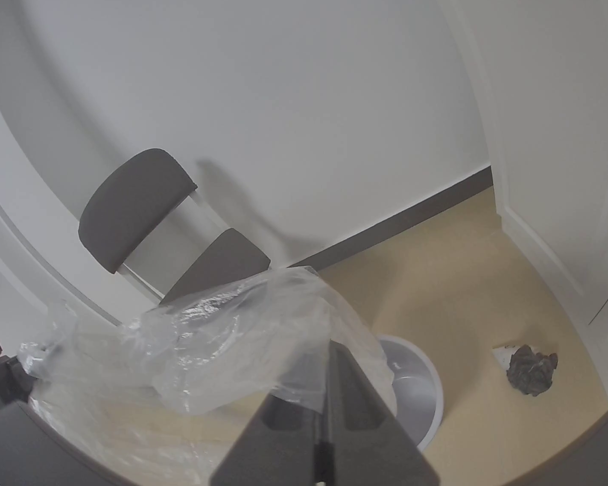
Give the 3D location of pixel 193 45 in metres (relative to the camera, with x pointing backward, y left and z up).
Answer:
(-0.445, 0.323, 0.543)

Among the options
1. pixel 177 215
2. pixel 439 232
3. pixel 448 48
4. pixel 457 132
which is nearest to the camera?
pixel 448 48

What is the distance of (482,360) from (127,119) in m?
1.25

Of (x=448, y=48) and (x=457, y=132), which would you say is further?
(x=457, y=132)

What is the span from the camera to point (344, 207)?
0.77m

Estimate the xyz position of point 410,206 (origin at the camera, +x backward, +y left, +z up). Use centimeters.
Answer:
(-74.6, -38.8, 13.2)

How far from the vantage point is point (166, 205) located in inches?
23.15

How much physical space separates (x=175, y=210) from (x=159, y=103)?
40.4 cm

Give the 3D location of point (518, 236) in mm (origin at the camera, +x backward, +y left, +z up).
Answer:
(-428, -562, 9)

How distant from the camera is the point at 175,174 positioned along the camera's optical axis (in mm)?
582

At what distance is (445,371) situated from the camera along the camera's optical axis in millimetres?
430

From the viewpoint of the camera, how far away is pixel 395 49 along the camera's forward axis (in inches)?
16.93

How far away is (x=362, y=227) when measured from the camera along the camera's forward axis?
823mm

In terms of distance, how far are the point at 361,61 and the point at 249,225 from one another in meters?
0.67

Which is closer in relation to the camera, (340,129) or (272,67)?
(272,67)

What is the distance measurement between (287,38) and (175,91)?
366mm

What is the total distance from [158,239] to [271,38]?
2.505 ft

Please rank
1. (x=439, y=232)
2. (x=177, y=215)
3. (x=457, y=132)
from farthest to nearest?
(x=177, y=215), (x=439, y=232), (x=457, y=132)

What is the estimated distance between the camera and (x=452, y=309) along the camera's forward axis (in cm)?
51.5

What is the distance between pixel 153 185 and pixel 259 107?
0.38m

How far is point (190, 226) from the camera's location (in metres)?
0.85

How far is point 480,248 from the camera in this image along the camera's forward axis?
1.835 feet

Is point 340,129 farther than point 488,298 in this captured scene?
Yes
